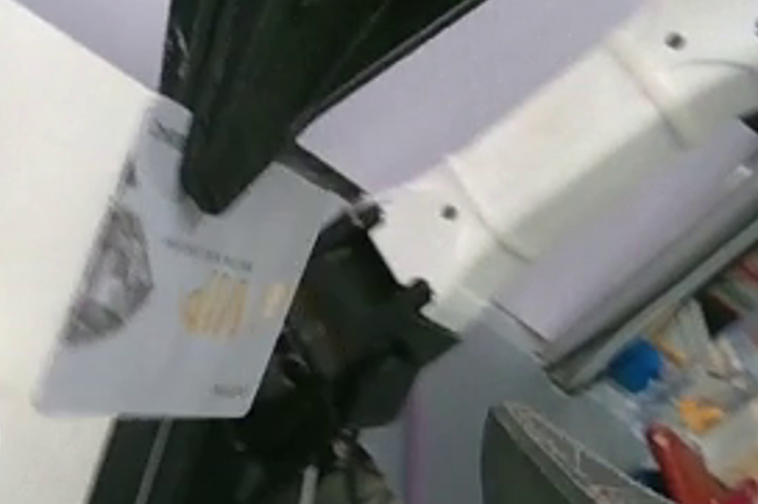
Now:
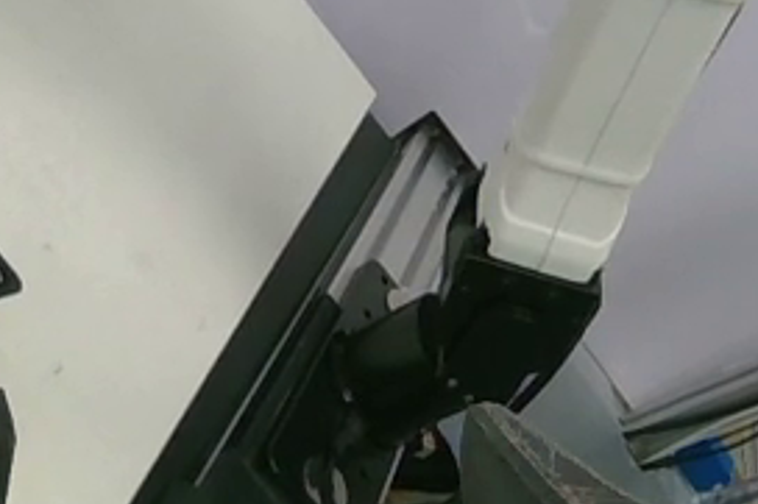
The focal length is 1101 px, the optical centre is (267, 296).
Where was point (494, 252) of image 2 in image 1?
moved
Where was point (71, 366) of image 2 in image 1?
out of view
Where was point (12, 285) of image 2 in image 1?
out of view
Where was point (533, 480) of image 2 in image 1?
on the gripper
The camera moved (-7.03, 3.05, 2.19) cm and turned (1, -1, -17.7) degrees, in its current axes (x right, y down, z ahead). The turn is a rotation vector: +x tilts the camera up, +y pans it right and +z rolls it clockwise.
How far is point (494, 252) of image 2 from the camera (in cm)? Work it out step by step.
Match in image 1: it moved, so can't triangulate
Estimated depth ≈ 46.0 cm
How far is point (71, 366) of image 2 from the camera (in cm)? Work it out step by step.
Match in image 1: out of view, so can't triangulate
Estimated depth ≈ 44.4 cm
